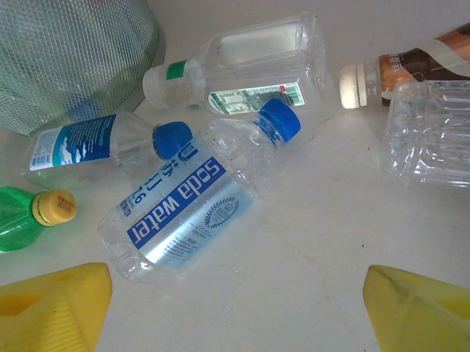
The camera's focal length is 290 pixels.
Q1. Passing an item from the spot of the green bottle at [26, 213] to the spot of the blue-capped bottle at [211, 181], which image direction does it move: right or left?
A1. Right.

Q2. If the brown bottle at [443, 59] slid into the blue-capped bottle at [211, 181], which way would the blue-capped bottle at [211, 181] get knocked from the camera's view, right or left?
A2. Left.

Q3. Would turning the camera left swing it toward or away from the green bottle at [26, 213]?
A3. Toward.

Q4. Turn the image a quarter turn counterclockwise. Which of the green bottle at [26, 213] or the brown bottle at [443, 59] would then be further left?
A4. The brown bottle.

